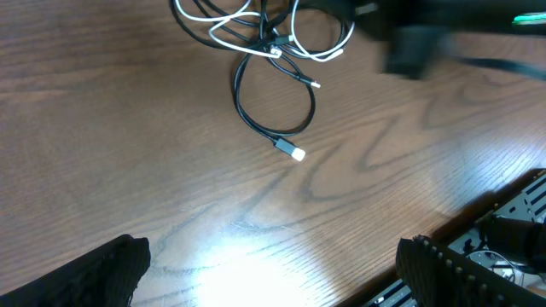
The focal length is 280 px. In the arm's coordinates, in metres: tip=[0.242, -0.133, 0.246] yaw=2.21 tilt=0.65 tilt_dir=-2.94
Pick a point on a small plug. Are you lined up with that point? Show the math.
Small plug: pixel (287, 147)
Going straight down, the gripper lands at: (209, 205)
Gap right in the picture ≈ 0.095 m
Gap up in the picture ≈ 0.075 m
Picture right, in the arm's axes = (cos(yaw), sin(yaw)) = (cos(2.21), sin(2.21)) = (-0.597, 0.803)
Picture up, in the arm's axes = (-sin(yaw), cos(yaw)) = (-0.803, -0.597)
Move = gap right * picture right + gap up * picture up = 0.095 * (-0.597, 0.803) + 0.075 * (-0.803, -0.597) = (-0.117, 0.032) m
Goal = tip + move = (0.242, -0.133) + (-0.117, 0.032) = (0.125, -0.101) m
Length of the move = sqrt((-0.117)^2 + 0.032^2) = 0.121 m
Lined up (within 0.02 m)? 0.121 >= 0.02, so no
